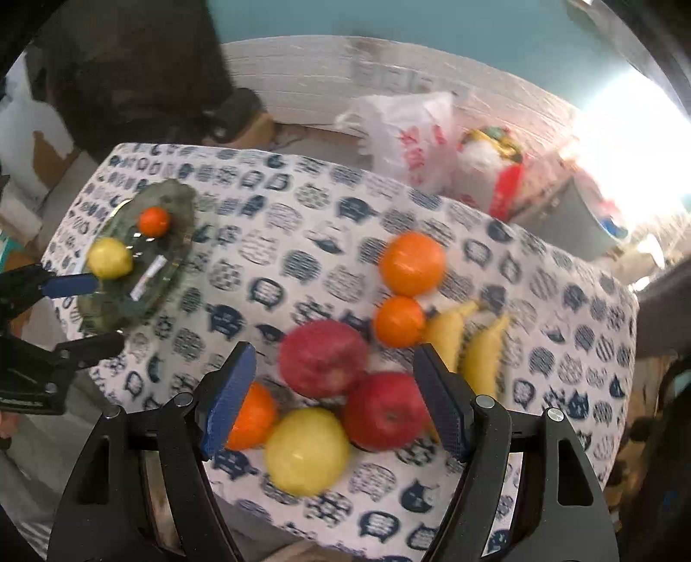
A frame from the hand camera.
Operator: Cropping slivers off the image's lower edge, which object is lost sooner, the darker red apple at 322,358 or the orange at 413,262?
Robot: the darker red apple
Operator: Someone told to hand over the right one of the yellow-green fruit at 308,447 and the orange at 413,262, as seen in this photo, gives the yellow-green fruit at 308,447. Was that wrong?
Robot: yes
Operator: Suppose a gust pushed the orange at 413,262 leftward in the camera's view. Would that bring it nearer to the yellow-green fruit at 308,447 side to side?
Robot: yes
